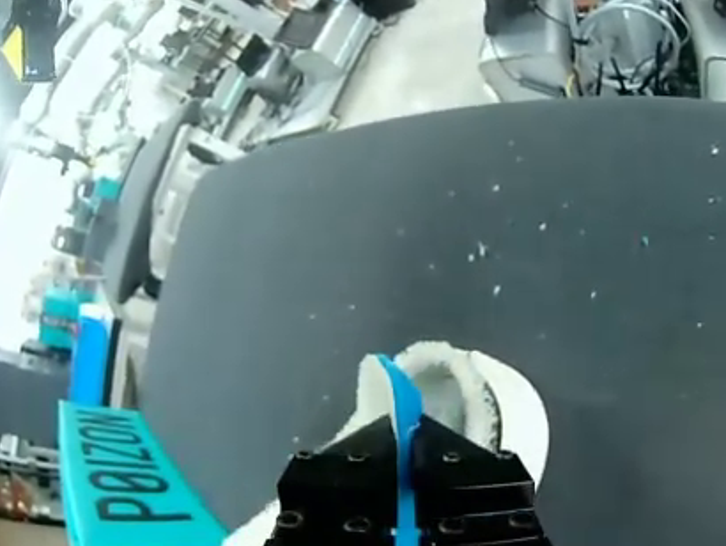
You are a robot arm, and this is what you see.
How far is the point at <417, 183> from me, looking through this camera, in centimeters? 24 centimeters
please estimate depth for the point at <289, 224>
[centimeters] 34 centimeters
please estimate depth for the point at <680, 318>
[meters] 0.12 meters
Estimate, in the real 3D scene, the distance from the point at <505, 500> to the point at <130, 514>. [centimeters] 37 centimeters
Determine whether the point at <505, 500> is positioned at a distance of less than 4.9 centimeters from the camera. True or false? False
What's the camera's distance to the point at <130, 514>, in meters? 0.25 meters
